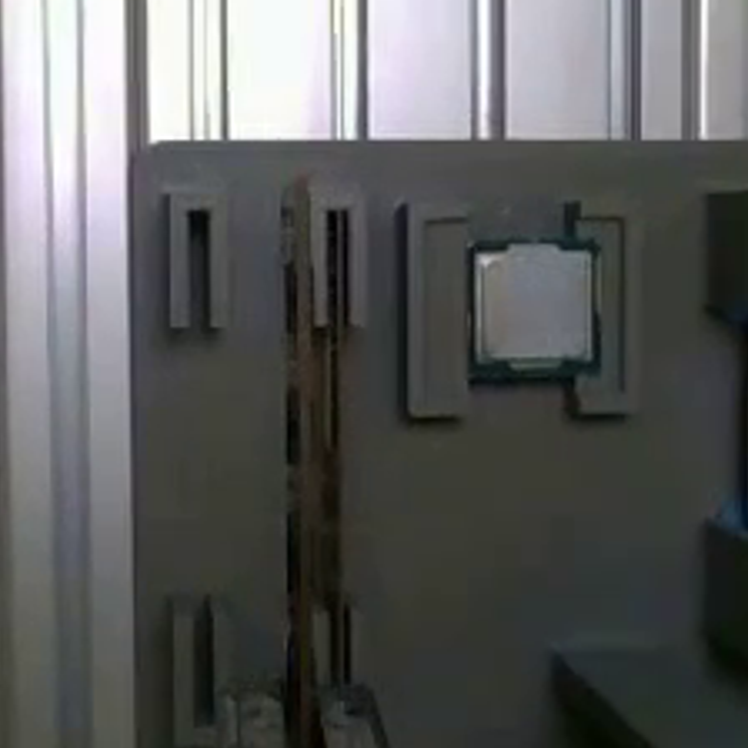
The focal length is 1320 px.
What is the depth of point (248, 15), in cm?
36.3
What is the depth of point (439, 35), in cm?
36.6
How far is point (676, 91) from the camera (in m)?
0.371
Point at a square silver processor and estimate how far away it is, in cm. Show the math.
Location: (529, 285)
Edges: (532, 245), (532, 375)
Size in the image = 375 - 245 = 130 px
True size ≈ 3.5 cm
Depth = focal length · true size / size in the image = 1320 · 3.5 / 130 = 35.5 cm
